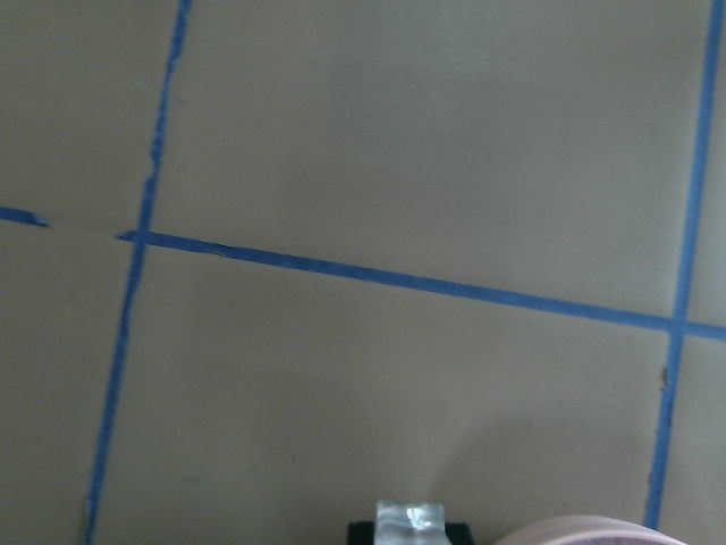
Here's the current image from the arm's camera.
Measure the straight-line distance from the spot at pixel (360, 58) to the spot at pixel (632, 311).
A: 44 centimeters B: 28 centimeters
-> B
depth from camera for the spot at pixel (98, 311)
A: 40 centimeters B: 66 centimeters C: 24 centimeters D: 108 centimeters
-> A
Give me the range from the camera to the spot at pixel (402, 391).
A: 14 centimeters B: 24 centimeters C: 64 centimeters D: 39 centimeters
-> D
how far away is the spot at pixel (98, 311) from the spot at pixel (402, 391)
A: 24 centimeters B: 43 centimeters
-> A
